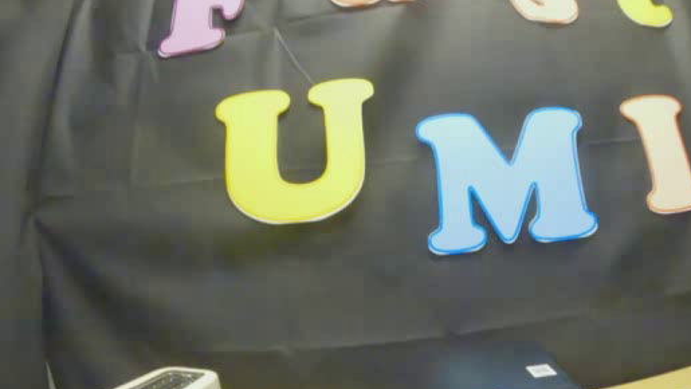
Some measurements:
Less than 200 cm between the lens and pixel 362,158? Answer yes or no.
Yes
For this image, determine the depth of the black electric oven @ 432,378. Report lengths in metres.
Roughly 0.508 m from the viewpoint.
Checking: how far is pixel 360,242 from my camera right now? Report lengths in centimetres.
85.9 cm.
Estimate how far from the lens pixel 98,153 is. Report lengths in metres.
Pixel 98,153 sits about 0.965 m away.
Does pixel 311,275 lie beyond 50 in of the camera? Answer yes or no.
No
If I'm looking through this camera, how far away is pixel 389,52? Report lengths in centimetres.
I'd estimate 97.8 cm.
